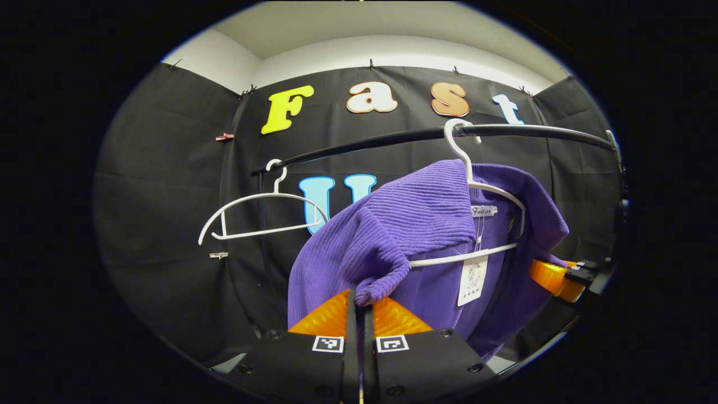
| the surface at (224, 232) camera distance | 30 centimeters |
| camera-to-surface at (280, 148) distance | 79 centimeters |
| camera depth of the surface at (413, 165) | 70 centimeters |
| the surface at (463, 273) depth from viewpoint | 18 centimeters |
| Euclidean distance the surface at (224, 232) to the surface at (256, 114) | 89 centimeters |
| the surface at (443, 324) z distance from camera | 16 centimeters |
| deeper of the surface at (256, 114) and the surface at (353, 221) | the surface at (256, 114) |
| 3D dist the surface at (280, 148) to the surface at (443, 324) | 93 centimeters |
